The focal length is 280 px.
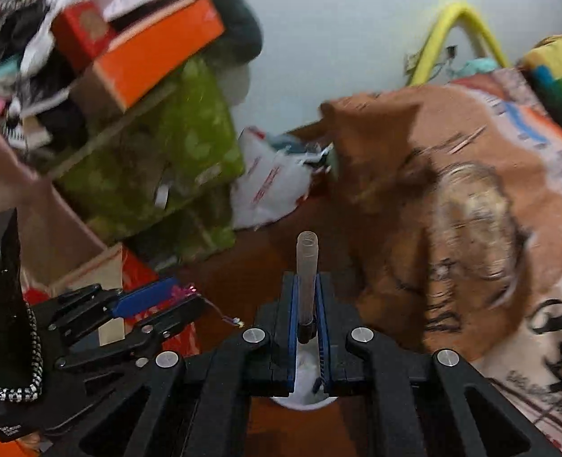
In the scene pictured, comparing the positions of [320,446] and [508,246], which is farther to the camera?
[320,446]

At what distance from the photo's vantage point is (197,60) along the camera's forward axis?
1.446 feet

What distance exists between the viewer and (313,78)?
3.080 ft

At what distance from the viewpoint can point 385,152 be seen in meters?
0.349

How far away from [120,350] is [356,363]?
0.122 m

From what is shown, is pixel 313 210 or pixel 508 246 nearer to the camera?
pixel 508 246

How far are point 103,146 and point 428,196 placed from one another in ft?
1.812

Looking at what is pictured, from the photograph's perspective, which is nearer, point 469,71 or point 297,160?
point 469,71

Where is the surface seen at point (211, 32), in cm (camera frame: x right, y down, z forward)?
(-13.7, -36.2, 40.9)

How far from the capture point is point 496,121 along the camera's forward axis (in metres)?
0.289

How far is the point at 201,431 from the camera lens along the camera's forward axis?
1.84 inches

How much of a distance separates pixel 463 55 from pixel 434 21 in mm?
274

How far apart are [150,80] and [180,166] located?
22.3cm

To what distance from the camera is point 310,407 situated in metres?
0.438

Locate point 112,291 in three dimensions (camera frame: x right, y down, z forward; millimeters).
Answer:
(-126, 48, 175)

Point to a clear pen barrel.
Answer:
(307, 271)

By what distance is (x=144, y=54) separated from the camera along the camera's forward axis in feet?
1.046

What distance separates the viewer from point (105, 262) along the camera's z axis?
581mm
